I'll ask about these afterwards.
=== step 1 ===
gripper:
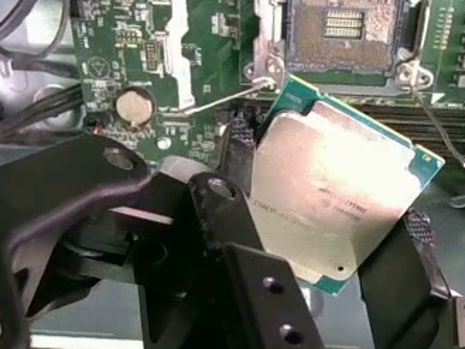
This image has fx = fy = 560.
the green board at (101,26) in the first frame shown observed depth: 309 mm
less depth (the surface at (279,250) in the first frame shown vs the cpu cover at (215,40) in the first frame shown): The surface at (279,250) in the first frame shown
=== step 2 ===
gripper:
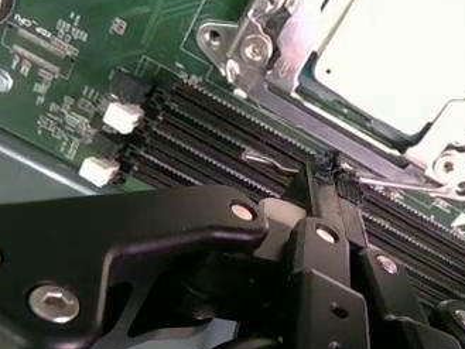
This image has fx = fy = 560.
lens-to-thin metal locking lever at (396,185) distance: 183 mm
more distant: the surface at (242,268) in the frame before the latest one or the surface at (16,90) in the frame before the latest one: The surface at (16,90) in the frame before the latest one
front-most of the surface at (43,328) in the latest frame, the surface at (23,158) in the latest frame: The surface at (43,328) in the latest frame
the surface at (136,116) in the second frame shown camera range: 167 mm
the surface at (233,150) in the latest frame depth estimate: 183 mm
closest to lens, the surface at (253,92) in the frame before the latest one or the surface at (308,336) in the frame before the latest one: The surface at (308,336) in the frame before the latest one
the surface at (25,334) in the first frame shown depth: 66 mm
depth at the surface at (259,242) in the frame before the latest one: 102 mm
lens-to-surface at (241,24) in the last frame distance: 162 mm
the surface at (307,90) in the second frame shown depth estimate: 170 mm
